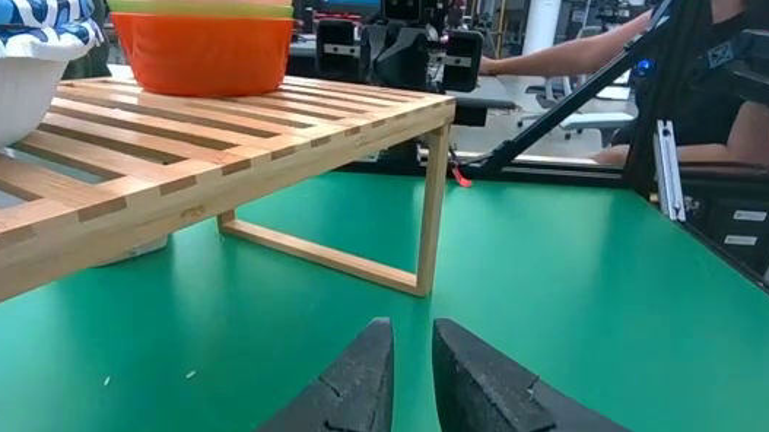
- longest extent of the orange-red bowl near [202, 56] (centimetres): 10
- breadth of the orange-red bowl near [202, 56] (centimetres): 5
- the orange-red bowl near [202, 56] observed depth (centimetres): 28
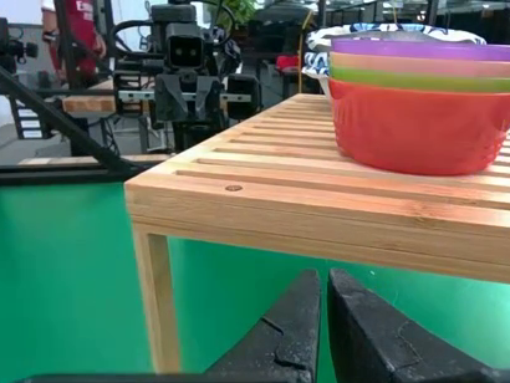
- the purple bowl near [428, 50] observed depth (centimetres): 19
